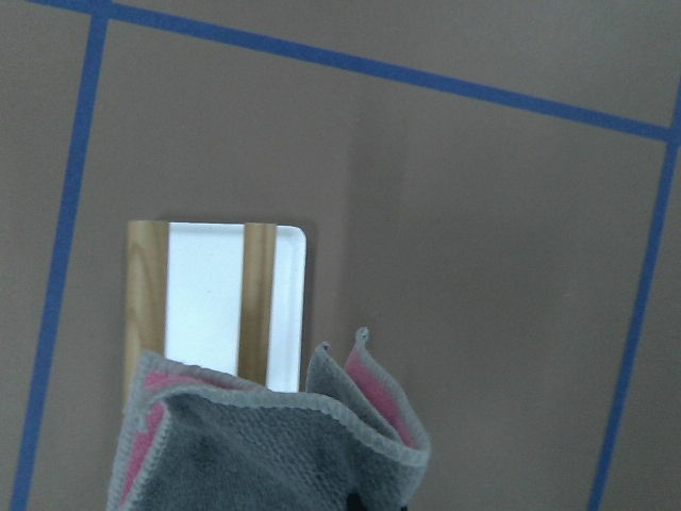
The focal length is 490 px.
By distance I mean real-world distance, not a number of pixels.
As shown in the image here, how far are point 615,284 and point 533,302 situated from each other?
65mm

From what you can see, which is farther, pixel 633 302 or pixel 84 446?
pixel 633 302

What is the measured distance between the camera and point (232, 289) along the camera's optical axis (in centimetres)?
31.6

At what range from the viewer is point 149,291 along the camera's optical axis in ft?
1.00

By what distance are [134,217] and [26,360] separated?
10.9 centimetres

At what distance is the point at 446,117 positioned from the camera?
1.091ft

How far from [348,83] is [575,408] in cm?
28.1

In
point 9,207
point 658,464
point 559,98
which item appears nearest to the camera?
point 9,207

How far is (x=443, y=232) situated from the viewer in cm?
33.7

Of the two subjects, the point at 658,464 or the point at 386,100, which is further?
the point at 658,464

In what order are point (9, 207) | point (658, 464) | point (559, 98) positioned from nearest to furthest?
point (9, 207) → point (559, 98) → point (658, 464)

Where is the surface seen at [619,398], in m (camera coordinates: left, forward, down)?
(-0.207, 0.366, 0.104)

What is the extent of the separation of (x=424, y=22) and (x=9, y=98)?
26.1cm

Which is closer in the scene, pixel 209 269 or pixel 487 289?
pixel 209 269

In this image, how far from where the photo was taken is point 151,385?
0.17m

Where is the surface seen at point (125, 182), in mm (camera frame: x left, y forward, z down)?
(133, 305, -47)

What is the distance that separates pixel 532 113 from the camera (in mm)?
341

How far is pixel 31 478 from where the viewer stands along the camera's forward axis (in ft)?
1.01

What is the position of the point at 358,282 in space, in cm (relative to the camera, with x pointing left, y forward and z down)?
(-1.1, 33.1, 1.6)

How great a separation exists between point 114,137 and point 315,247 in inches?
5.54

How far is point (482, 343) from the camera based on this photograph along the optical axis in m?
0.35

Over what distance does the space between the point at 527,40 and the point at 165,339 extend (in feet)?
1.02

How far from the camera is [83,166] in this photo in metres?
0.30
